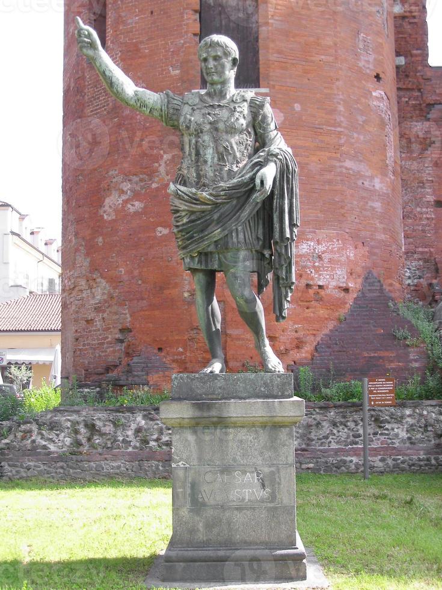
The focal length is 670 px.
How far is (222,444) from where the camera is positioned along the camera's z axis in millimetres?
4621

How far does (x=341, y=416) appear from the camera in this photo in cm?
1100

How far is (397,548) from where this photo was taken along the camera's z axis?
18.6 feet

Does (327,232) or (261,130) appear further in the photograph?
(327,232)

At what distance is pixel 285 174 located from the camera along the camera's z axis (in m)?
5.05

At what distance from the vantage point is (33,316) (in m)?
34.7

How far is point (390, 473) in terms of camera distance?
10.7 metres

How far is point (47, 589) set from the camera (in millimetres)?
4422

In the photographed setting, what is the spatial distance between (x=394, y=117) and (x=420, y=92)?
2.23 metres

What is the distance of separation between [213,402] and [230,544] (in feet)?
3.15

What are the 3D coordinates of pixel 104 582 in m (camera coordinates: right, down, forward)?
(-0.80, 1.97, 4.59)

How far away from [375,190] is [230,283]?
8760 mm

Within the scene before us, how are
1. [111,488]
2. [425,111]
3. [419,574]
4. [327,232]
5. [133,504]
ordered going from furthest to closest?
[425,111], [327,232], [111,488], [133,504], [419,574]

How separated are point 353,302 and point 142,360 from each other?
4031mm

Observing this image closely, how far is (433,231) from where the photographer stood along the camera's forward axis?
15797 mm

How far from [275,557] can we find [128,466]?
22.1ft

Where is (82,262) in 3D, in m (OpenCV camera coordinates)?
(-2.76, -0.64, 13.28)

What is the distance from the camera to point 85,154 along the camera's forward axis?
13.5 meters

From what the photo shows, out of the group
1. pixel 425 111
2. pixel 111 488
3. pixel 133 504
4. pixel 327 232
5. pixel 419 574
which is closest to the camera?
pixel 419 574

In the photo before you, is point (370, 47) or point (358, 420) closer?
point (358, 420)

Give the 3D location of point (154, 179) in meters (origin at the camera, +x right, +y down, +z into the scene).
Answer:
(-1.25, -2.15, 12.50)

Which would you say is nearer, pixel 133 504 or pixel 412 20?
pixel 133 504

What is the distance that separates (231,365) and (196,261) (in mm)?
6811
